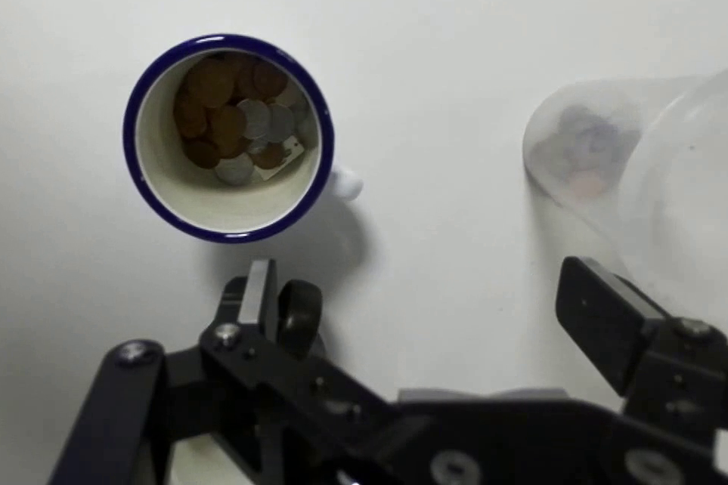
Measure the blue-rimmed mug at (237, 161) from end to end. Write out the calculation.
Real size ≈ 9.2 cm
Edges: (184, 41), (271, 235)
Apparent size = √((271 − 184)² + (235 − 41)²) = 213 px
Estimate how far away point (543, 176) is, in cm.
30.2
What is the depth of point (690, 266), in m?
0.188
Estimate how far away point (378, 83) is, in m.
0.316
